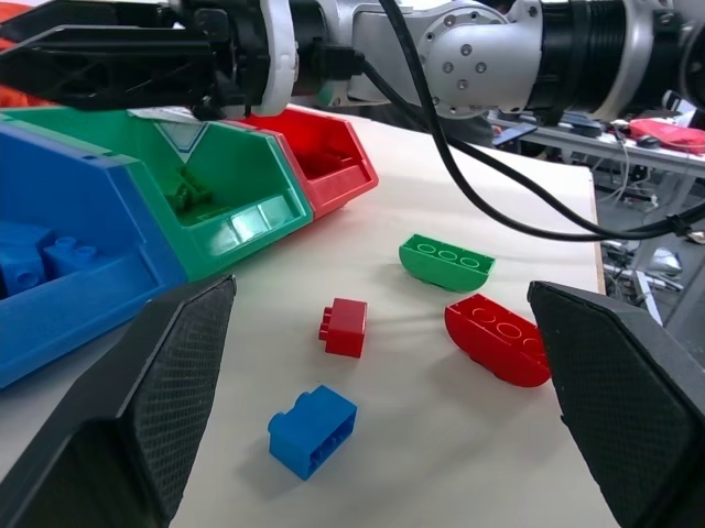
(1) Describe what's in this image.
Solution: A robot gripper's black fingers frame a pale tabletop with a few red, green and blue toy bricks, next to blue, green and red plastic bins and under another robot arm.
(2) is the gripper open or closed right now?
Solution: Open
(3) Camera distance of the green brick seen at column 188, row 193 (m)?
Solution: about 0.329 m
